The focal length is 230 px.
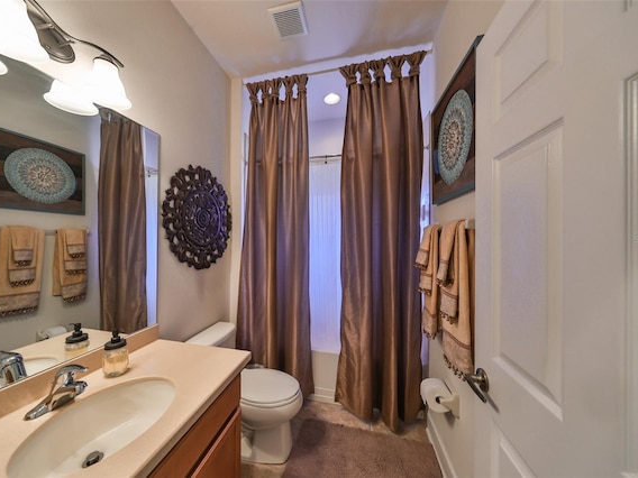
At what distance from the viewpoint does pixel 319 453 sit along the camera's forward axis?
140 centimetres

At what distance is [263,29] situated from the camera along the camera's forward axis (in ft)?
4.82

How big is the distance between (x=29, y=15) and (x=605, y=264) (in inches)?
65.6

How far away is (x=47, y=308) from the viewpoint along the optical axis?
2.59ft

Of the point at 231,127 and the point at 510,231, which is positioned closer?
the point at 510,231

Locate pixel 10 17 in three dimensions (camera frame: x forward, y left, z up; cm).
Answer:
(63, 86, 62)

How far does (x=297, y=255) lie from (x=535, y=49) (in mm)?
1450

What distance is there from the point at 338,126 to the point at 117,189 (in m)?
1.63

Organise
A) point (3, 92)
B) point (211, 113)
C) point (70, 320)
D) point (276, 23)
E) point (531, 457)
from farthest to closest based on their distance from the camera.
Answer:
1. point (211, 113)
2. point (276, 23)
3. point (70, 320)
4. point (3, 92)
5. point (531, 457)

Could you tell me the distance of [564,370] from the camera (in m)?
0.45

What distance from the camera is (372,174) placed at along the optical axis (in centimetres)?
162

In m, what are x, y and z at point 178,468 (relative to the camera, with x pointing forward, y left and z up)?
(0.63, 0.39, -0.63)

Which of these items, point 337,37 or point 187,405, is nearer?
point 187,405

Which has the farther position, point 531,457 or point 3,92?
point 3,92

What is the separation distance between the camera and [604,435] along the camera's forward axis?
0.38 m

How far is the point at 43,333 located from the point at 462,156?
1773 millimetres

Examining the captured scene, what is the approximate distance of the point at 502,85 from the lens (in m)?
0.67

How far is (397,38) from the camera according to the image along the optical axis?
154cm

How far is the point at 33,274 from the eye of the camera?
2.45ft

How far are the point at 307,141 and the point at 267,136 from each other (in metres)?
0.31

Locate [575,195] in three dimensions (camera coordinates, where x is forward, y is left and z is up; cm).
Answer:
(44, -47, 8)

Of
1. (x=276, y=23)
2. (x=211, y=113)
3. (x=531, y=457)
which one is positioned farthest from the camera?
(x=211, y=113)

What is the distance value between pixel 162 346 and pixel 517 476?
1.34 meters
